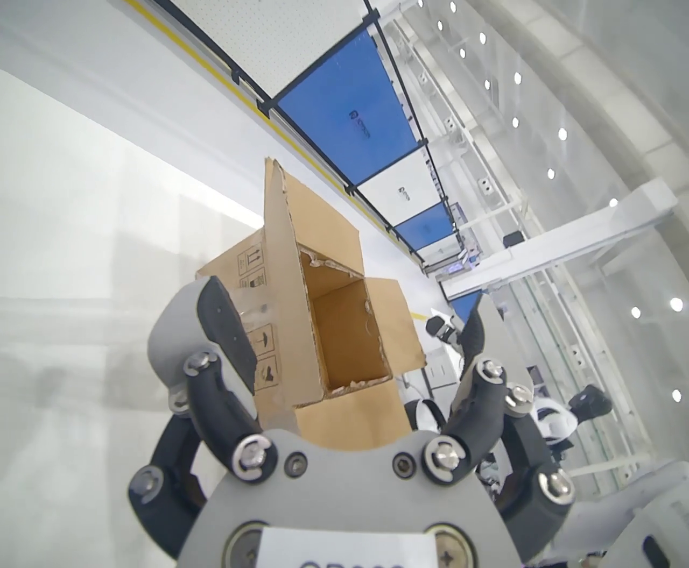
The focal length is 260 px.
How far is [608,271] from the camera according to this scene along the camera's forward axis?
5.14 m

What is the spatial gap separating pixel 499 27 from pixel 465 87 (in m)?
1.27

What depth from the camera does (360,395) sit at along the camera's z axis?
387 millimetres

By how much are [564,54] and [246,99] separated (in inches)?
212.91

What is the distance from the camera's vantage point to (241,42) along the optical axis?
1.72m

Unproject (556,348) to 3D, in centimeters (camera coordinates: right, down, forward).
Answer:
(474.8, 148.8, 574.4)

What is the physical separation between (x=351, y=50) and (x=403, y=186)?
1.81 meters

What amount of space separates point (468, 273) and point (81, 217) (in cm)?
639.0

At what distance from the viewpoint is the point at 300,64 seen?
193.5 cm

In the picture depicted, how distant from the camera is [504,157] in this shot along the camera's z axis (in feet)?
18.77

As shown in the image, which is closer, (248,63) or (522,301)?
(248,63)

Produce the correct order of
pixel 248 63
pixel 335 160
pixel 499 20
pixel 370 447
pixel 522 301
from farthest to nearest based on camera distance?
pixel 522 301 → pixel 499 20 → pixel 335 160 → pixel 248 63 → pixel 370 447

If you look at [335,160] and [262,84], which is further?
[335,160]

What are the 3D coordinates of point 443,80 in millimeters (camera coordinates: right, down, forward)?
(2090, -4618, 5601)

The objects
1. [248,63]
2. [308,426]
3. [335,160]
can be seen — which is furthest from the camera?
[335,160]

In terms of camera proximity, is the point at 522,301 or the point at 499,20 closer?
the point at 499,20

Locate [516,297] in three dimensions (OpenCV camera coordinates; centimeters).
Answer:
(419.3, 33.2, 641.2)

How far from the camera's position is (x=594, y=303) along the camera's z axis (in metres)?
5.39

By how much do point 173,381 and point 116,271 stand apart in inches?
13.24

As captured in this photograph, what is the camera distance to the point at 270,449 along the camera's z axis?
0.06 m

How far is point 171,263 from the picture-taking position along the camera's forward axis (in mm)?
382

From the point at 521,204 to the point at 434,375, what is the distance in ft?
16.03

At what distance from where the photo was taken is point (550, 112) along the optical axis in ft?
14.95
